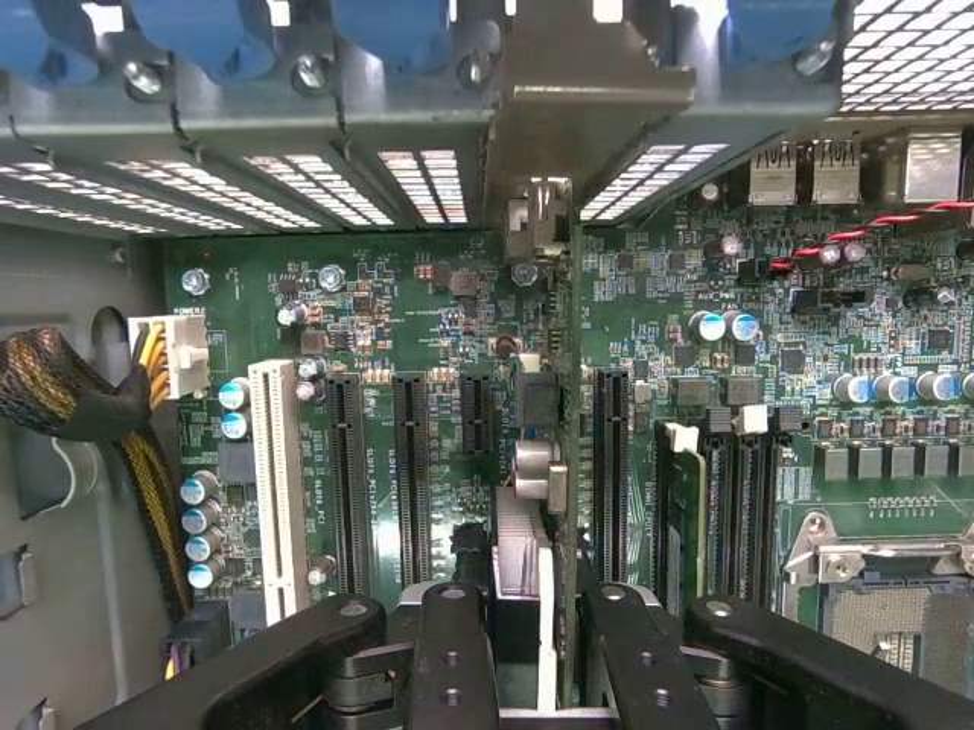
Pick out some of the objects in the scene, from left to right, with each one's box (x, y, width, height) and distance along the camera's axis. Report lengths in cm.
black cable bundle: [0, 327, 192, 297], 11.8 cm
white power connector: [128, 315, 82, 85], 16.9 cm
green motherboard: [166, 202, 808, 492], 17.0 cm

